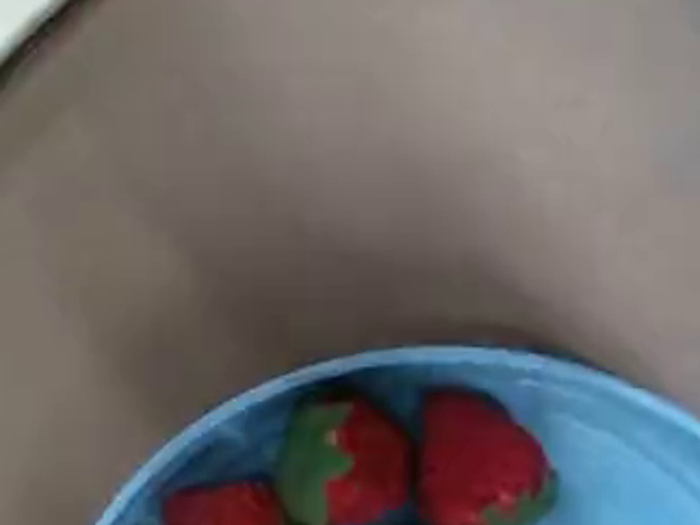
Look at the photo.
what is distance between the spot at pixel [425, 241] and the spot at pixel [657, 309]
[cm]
Roughly 5.8 cm.
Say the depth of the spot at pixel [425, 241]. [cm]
It's about 20.3 cm away.
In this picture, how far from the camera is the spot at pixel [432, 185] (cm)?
It's about 20.2 cm away.
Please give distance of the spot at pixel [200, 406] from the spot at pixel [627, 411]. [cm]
10.5 cm or so.
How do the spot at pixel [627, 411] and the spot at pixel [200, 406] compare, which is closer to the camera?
The spot at pixel [627, 411] is closest.
